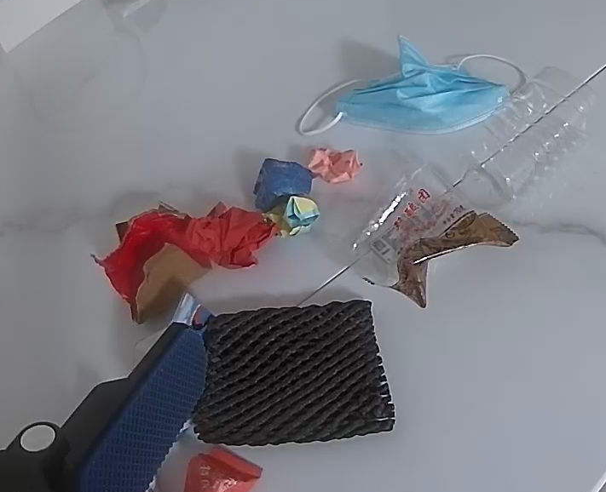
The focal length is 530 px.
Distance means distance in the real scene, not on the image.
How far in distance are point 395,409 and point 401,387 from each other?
0.052ft

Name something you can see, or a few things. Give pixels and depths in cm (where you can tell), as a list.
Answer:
- black foam net [291, 374]
- clear bottle [530, 135]
- blue face mask [419, 97]: 41.2 cm

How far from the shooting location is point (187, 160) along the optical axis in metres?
0.501

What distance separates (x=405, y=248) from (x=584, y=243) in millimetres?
137

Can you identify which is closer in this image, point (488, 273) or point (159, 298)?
point (488, 273)

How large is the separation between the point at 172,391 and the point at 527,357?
0.285 meters

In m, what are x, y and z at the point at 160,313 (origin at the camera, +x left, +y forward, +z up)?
(0.117, 0.416, -0.056)

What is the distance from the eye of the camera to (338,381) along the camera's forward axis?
0.337m

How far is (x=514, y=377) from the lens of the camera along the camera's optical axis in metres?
0.322

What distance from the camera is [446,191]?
407mm

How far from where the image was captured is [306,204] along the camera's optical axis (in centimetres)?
40.8

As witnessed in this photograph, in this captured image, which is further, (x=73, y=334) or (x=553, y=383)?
(x=73, y=334)

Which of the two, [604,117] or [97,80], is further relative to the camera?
[97,80]

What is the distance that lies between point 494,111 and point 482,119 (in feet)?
0.048

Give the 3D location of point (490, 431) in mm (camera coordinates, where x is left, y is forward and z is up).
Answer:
(-115, 310, -123)

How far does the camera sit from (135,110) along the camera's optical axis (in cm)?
56.7

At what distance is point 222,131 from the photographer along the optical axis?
1.673 feet

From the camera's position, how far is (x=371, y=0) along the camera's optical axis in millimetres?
564
